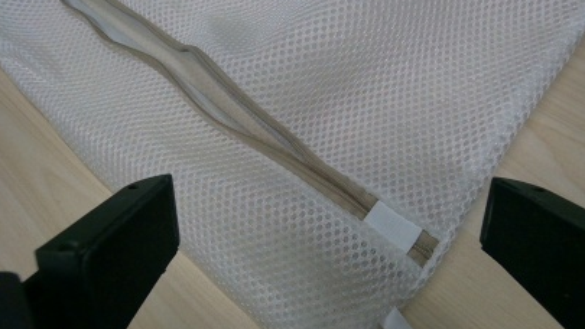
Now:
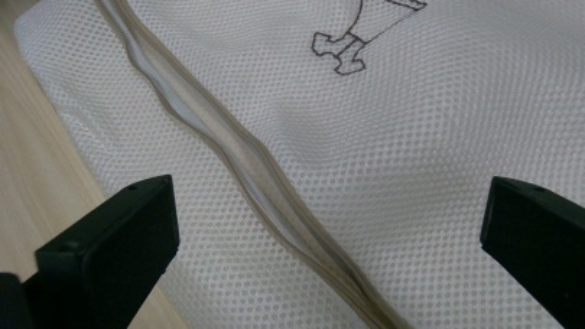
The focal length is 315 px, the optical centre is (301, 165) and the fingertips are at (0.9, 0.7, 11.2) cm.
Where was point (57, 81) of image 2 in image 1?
out of view
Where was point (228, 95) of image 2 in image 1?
[161, 16]
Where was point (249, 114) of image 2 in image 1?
[183, 29]
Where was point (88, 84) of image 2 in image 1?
[23, 27]
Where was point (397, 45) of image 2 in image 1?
out of view
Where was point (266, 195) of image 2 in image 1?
[206, 95]
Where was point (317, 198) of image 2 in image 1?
[252, 82]
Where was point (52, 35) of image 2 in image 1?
out of view
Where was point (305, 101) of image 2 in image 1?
[235, 10]
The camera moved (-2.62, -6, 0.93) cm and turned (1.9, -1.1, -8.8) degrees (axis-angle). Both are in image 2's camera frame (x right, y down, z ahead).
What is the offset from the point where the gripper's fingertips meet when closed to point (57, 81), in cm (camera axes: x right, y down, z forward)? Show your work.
Same point in image 1: out of view, so can't triangulate
Depth ≈ 21.4 cm
Right of the camera ≈ -16.8 cm
Down from the camera ≈ -5.8 cm
Offset = (right, down, depth) - fingertips = (-16.8, -5.8, 21.4) - (0.9, 0.7, 11.2) = (-17.7, -6.5, 10.2) cm
Between the fingers? no
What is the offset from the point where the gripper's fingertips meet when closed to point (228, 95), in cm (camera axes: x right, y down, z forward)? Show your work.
Same point in image 1: (161, 16)
Lens distortion: small
Without the rotation = (161, 16) rotated by (-1.9, 1.1, 8.8) degrees = (193, 11)
Disparity in y = 11 - 95 = -84 px
Pixels from centre = 11 - 165 = -154 px
Depth = (focal length · move down - pixels from centre · move ahead) / disparity = (315 · (-6) - (-154) · 0.93) / (-84) = (-1890 - (-143.22)) / (-84) = -1746.78 / (-84) = 20.8 cm
Right of the camera = (x - centre x) · depth / focal length = (228 - 301) · 20.8 / 315 = -4.8 cm
Down from the camera = (y - centre y) · depth / focal length = (95 - 165) · 20.8 / 315 = -4.6 cm
Offset = (right, down, depth) - fingertips = (-4.8, -4.6, 20.8) - (0.9, 0.7, 11.2) = (-5.7, -5.3, 9.6) cm
Between the fingers? no
